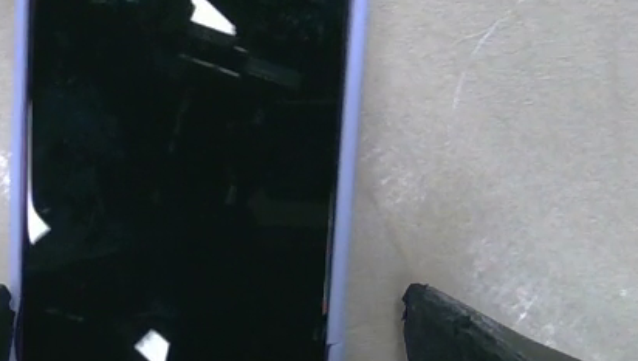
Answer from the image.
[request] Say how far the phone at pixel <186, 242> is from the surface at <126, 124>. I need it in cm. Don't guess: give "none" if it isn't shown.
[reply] roughly 3.0 cm
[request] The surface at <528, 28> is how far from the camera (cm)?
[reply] roughly 15.7 cm
